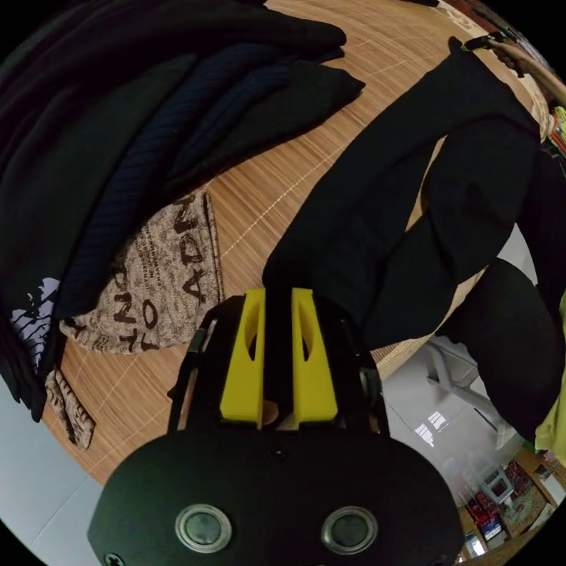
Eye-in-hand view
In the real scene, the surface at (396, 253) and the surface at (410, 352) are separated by 11.1 centimetres, point to point.
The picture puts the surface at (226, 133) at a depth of 14.6 centimetres.
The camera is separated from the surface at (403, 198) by 16.7 centimetres.
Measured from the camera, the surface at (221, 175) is 17.8 centimetres away.
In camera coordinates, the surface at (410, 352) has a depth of 18.9 centimetres.
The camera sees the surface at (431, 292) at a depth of 16.6 centimetres.
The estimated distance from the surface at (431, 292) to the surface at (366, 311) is 7.2 centimetres.
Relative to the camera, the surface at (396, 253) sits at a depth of 17.0 centimetres.
